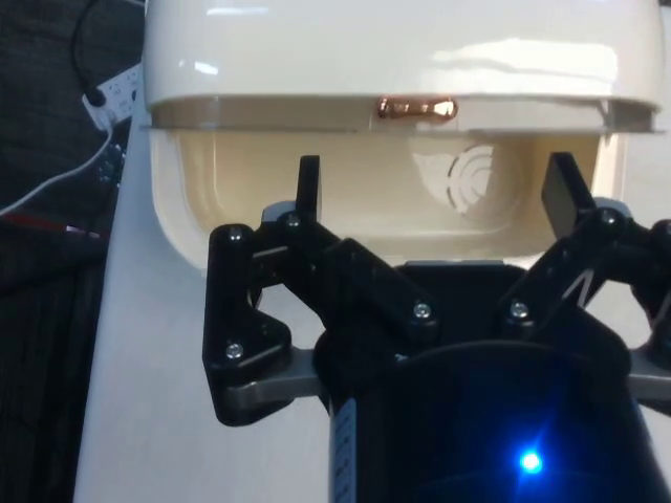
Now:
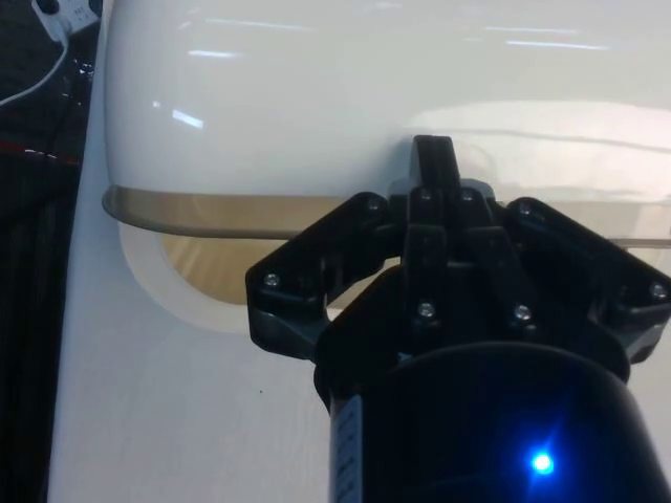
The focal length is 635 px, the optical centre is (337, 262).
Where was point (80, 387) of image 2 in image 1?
[110, 378]
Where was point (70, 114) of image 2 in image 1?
[111, 195]
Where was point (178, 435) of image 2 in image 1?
[198, 426]
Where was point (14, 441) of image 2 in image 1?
out of view
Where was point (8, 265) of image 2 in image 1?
[47, 334]
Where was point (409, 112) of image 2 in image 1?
[373, 29]
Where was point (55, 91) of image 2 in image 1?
[98, 174]
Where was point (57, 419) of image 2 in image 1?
[87, 411]
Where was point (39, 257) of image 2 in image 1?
[75, 325]
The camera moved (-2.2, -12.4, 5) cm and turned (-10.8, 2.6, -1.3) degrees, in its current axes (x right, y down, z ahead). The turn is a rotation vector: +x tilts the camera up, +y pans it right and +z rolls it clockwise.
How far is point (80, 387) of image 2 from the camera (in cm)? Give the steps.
Same point in image 1: (110, 378)
Lens distortion: small
Without the rotation = (110, 378) rotated by (10.8, -2.6, 1.3) degrees = (80, 252)
Disparity in y = 252 - 387 = -135 px
Pixels from centre = 252 - 262 = -10 px
Depth = (focal length * move down - pixels from centre * move ahead) / disparity = (635 * (-12.4) - (-10) * 5) / (-135) = (-7874 - (-50)) / (-135) = -7824 / (-135) = 58.0 cm
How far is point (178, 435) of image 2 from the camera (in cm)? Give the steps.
Same point in image 1: (198, 426)
Lens distortion: small
Without the rotation = (198, 426) rotated by (10.8, -2.6, 1.3) degrees = (170, 301)
Disparity in y = 301 - 435 = -134 px
Pixels from centre = 301 - 262 = 39 px
Depth = (focal length * move down - pixels from centre * move ahead) / disparity = (635 * (-12.4) - 39 * 5) / (-134) = (-7874 - 195) / (-134) = -8069 / (-134) = 60.2 cm
